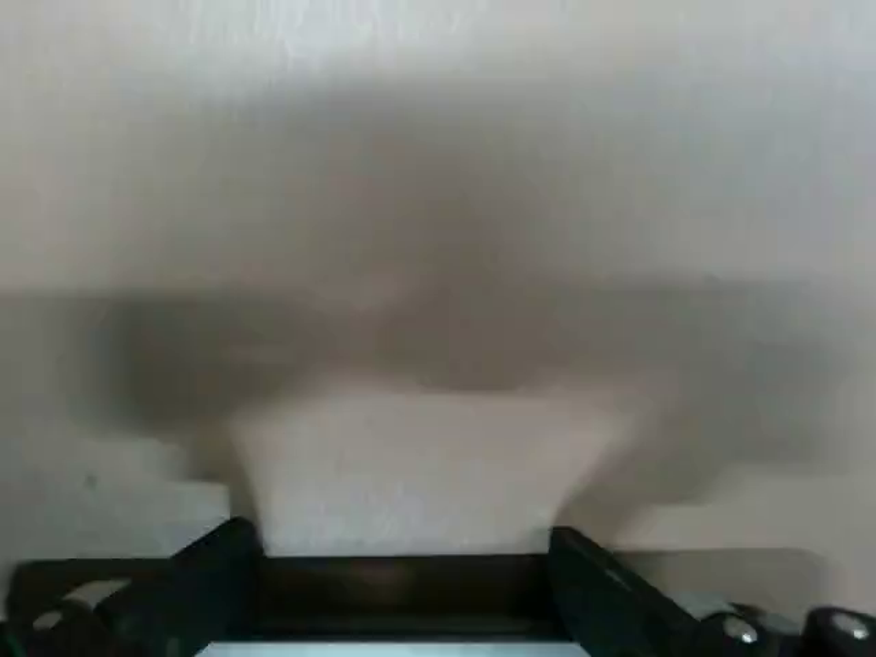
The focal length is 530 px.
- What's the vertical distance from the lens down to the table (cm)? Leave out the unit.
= 11
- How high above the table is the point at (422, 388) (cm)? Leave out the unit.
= 0
